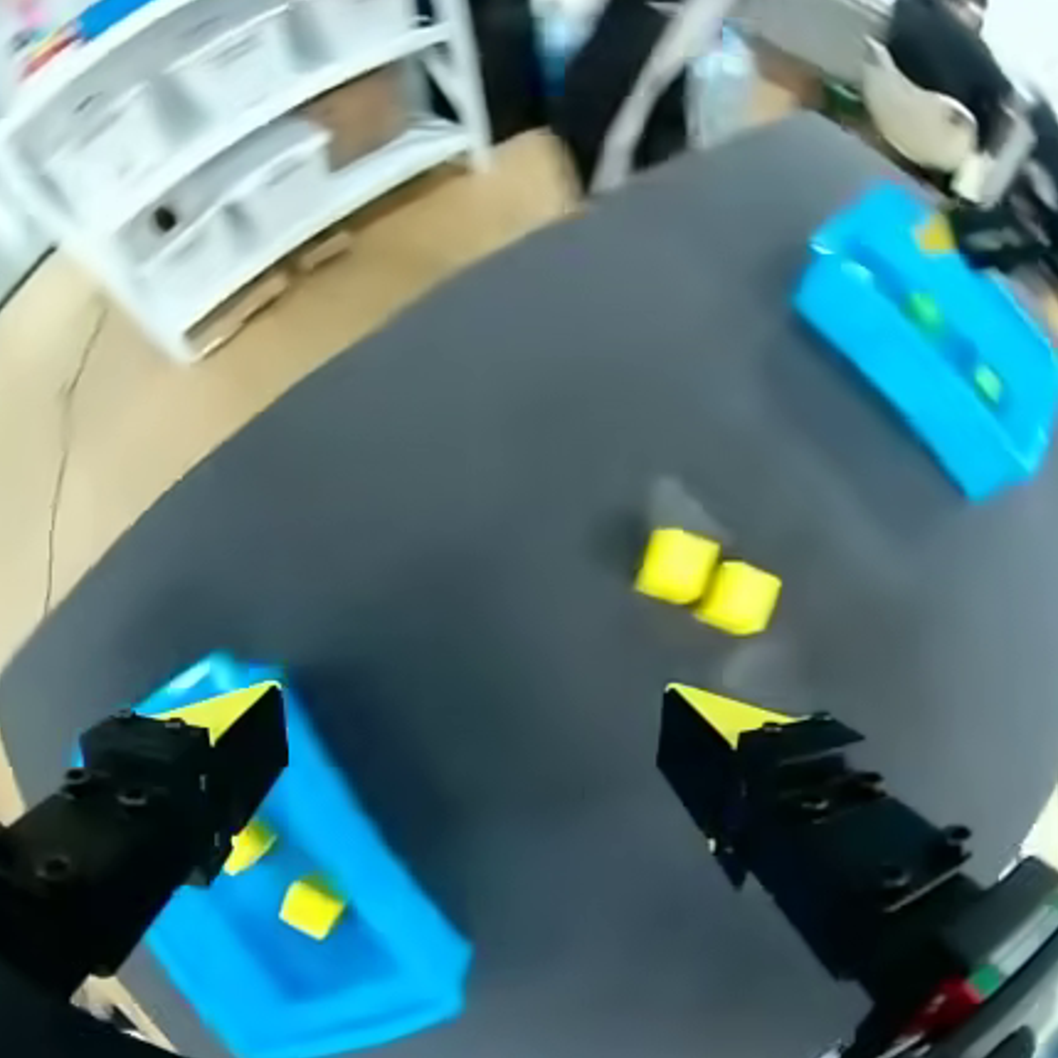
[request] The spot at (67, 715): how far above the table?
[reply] 0.0 centimetres.
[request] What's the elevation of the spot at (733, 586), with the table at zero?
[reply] 3.1 centimetres.
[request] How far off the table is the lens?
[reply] 29.8 centimetres.
